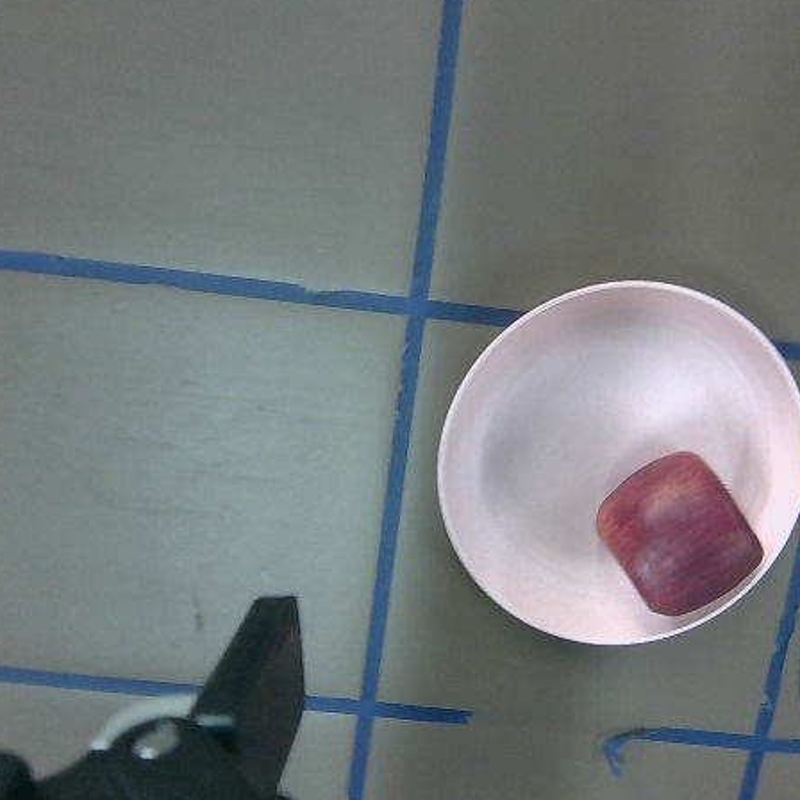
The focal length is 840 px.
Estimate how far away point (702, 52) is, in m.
0.428
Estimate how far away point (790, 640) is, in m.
0.497
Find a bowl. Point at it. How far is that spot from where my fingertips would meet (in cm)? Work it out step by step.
Where the fingertips would meet: pixel (549, 615), depth ≈ 15.9 cm
Bowl: pixel (620, 375), depth ≈ 45.6 cm
Ahead = object depth - fingertip depth = 45.6 - 15.9 = 29.7 cm
Right of the fingertips ≈ 6.0 cm
Down from the fingertips ≈ -5.9 cm
Distance = √(ahead² + right² + down²) = √(29.7² + 6.0² + (-5.9)²) = 30.9 cm
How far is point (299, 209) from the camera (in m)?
0.437
